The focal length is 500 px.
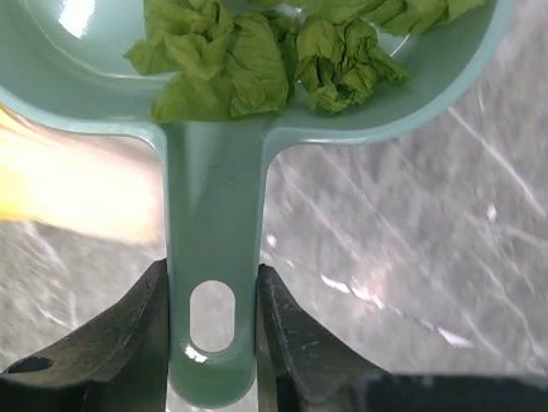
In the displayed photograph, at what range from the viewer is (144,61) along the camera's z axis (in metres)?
0.126

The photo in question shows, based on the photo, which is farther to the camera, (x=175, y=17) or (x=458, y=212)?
(x=458, y=212)

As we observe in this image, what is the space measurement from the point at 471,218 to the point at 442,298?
5.6 cm

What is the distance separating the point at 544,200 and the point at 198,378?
27.2cm

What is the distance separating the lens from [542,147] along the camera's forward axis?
0.321 metres

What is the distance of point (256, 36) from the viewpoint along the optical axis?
0.406ft

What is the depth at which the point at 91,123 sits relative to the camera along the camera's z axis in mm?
121

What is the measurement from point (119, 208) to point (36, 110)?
0.149 metres

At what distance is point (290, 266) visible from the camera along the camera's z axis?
0.336 meters

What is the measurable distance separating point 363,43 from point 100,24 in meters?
0.074

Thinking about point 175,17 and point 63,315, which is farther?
point 63,315

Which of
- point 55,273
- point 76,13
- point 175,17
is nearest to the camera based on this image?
point 175,17

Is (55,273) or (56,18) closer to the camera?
(56,18)

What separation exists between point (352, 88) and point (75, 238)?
265mm

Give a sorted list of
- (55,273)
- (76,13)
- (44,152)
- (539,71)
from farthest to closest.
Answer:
(55,273), (539,71), (44,152), (76,13)

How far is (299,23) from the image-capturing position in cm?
13.2

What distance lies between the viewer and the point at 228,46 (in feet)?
0.400

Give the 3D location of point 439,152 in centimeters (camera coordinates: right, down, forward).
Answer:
(10.5, -3.4, 32.3)

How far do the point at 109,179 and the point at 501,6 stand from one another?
0.655 ft

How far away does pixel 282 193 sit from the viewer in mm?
329

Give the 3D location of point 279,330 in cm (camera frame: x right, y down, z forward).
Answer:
(0.1, 2.4, 9.5)

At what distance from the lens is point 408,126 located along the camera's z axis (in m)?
0.125

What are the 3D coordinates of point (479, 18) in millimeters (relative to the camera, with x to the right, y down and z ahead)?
(48, -44, 122)
